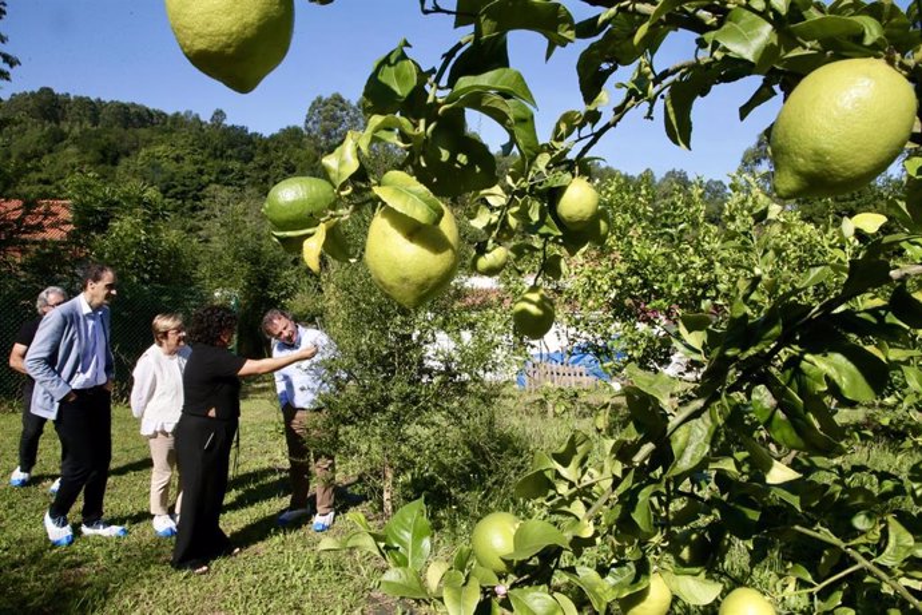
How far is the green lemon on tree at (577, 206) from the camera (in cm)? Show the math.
Edge pixels: (594, 187), (561, 222)
Actual size ≈ 7.9 cm
Size in the image = √((594 − 561)² + (222 − 187)²) = 48 px
Focal length ≈ 630 px
Distance from the camera = focal length × actual size / size in the image = 630 × 7.9 / 48 = 103.7 cm
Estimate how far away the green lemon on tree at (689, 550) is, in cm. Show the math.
Edge pixels: (671, 548), (712, 548)
Actual size ≈ 7.9 cm
Size in the image = 712 − 671 = 41 px
Distance from the camera = focal length × actual size / size in the image = 630 × 7.9 / 41 = 121.4 cm
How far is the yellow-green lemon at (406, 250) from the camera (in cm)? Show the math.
Edge pixels: (407, 217), (407, 307)
Actual size ≈ 10.0 cm
Size in the image = 307 − 217 = 90 px
Distance from the camera = focal length × actual size / size in the image = 630 × 10.0 / 90 = 70.0 cm
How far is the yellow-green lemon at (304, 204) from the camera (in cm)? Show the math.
Edge pixels: (263, 204), (336, 203)
Actual size ≈ 7.7 cm
Size in the image = √((336 − 263)² + (204 − 203)²) = 73 px
Distance from the camera = focal length × actual size / size in the image = 630 × 7.7 / 73 = 66.5 cm
